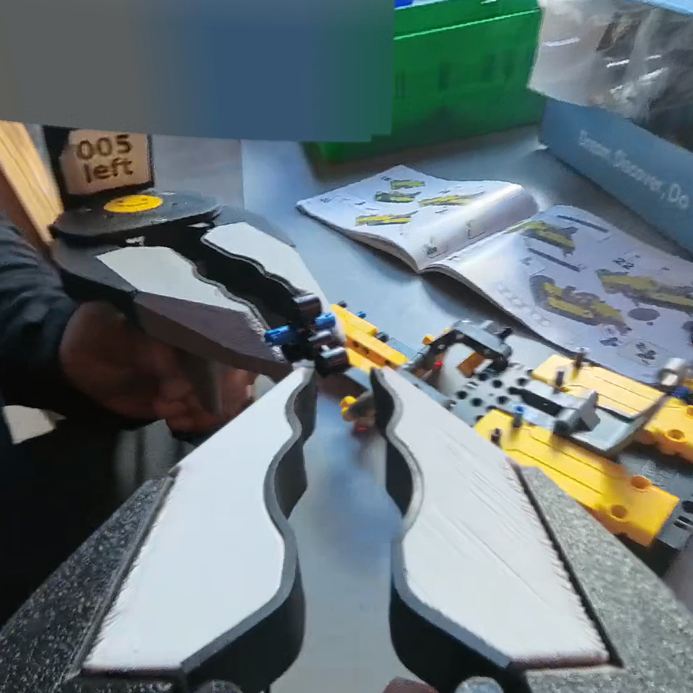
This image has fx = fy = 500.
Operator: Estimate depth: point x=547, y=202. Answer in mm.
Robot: 439 mm
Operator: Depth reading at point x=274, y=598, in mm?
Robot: 66 mm
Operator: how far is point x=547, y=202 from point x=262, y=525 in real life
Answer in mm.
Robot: 428 mm
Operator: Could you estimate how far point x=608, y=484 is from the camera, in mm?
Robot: 170 mm
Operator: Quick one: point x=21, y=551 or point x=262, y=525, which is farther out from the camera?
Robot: point x=21, y=551
